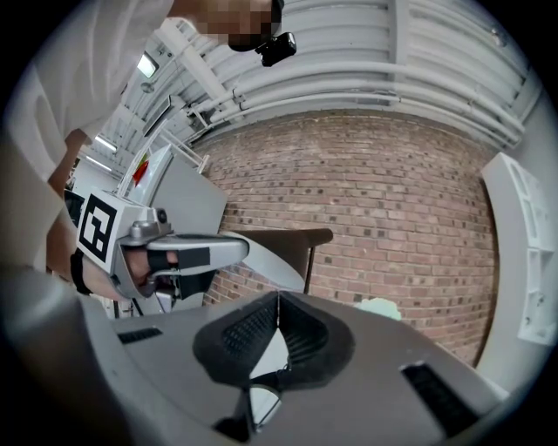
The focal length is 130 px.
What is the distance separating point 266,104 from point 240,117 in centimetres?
59.3

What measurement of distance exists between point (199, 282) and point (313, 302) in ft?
0.501

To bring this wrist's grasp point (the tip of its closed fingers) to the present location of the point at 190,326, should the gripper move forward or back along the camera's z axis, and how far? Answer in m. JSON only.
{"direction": "back", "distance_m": 0.062}

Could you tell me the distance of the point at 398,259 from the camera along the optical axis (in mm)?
547

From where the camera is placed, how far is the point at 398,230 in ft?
1.937

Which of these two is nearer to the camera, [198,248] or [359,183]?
[198,248]

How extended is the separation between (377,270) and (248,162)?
126.4 centimetres

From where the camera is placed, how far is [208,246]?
0.400ft

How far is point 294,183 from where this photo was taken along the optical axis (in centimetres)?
89.6

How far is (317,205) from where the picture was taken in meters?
0.793

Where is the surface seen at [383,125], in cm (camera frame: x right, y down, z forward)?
(90.1, -84.8, 82.1)

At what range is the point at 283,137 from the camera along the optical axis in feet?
3.602

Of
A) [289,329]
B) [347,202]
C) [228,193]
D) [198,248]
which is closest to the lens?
[289,329]

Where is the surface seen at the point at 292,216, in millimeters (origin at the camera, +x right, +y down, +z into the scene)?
(76, -31, 825)

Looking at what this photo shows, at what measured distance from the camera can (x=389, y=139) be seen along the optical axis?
76.3 cm

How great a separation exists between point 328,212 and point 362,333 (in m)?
0.765

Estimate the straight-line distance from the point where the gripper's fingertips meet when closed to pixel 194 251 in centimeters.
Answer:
8.0

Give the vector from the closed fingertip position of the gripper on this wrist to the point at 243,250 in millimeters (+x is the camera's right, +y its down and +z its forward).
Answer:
(-36, -19, 42)

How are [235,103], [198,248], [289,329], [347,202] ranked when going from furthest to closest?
[235,103]
[347,202]
[198,248]
[289,329]

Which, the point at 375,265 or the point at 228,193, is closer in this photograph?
the point at 375,265

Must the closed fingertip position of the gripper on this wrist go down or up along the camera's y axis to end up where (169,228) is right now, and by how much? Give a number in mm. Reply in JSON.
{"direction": "up", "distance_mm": 43}

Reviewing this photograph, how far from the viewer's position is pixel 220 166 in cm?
128.1

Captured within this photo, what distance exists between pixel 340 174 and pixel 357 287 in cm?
68.9

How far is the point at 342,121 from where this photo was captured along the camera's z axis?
0.960 metres

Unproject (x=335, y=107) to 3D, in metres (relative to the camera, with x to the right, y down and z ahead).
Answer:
(0.562, -1.172, 1.043)

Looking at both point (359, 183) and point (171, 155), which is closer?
point (171, 155)

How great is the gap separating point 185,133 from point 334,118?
217.3 centimetres
